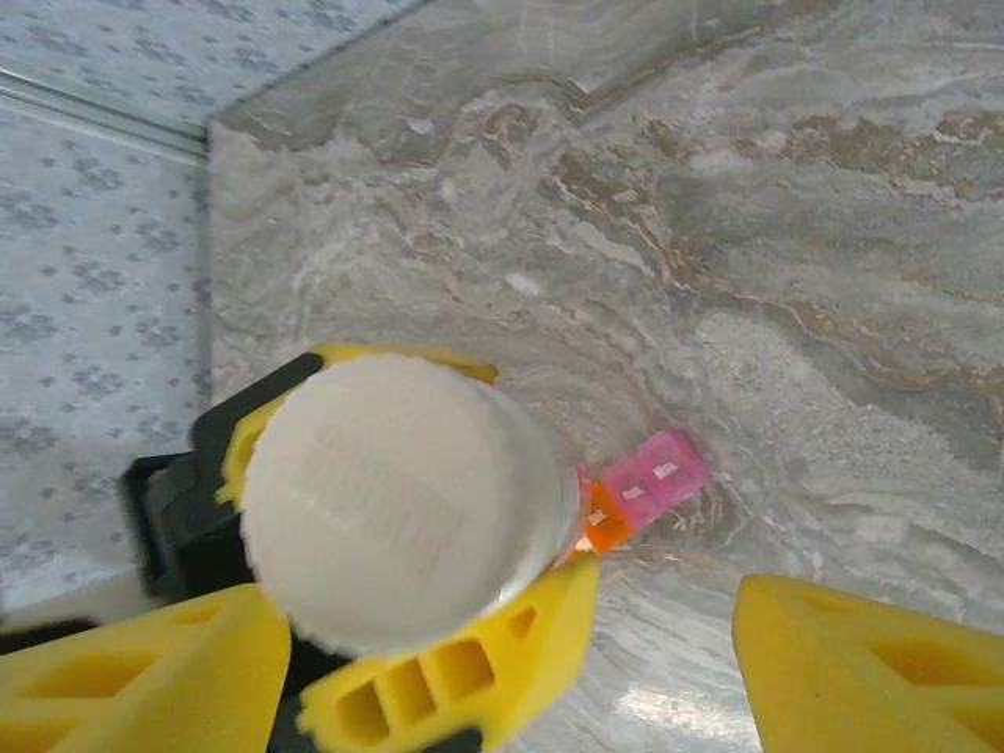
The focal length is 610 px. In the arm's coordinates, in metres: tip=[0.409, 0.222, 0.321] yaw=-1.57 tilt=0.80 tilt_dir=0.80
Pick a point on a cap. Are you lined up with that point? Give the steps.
Cap: pixel (394, 502)
Spot straight below the gripper: (511, 609)
Offset right in the image ≈ -0.006 m
Offset up in the image ≈ 0.018 m
Image right, in the arm's axes = (cos(yaw), sin(yaw)) = (cos(-1.57), sin(-1.57)) = (0.001, -1.000)
Image up, in the arm's axes = (-sin(yaw), cos(yaw)) = (1.000, 0.001)
Move = offset right × image right + offset up × image up = -0.006 × (0.001, -1.000) + 0.018 × (1.000, 0.001) = (0.018, 0.006) m
Target = tip + move = (0.409, 0.222) + (0.018, 0.006) = (0.427, 0.228) m
Length of the move = √(0.018² + 0.006²) = 0.019 m
Lined up (within 0.02 m)? 0.019 < 0.02, so yes
